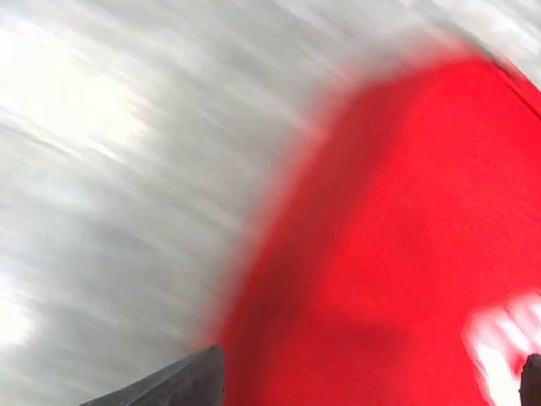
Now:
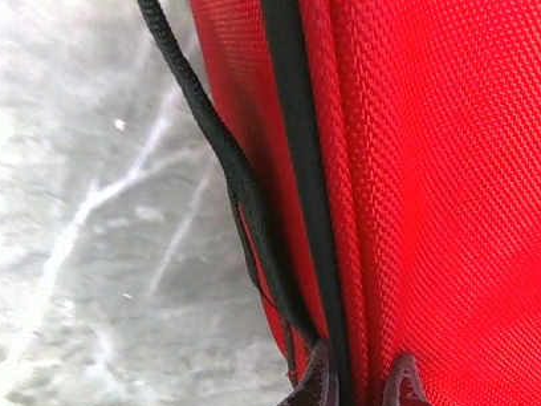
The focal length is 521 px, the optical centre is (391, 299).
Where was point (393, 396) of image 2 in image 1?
on the gripper
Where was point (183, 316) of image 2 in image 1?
out of view
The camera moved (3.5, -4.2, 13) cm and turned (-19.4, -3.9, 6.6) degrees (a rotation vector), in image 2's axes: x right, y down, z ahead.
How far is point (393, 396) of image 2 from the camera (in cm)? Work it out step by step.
Same point in image 1: it moves with the camera, so can't triangulate
Depth ≈ 10.6 cm
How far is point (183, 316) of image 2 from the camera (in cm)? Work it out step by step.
Same point in image 1: out of view, so can't triangulate
Depth ≈ 19.4 cm
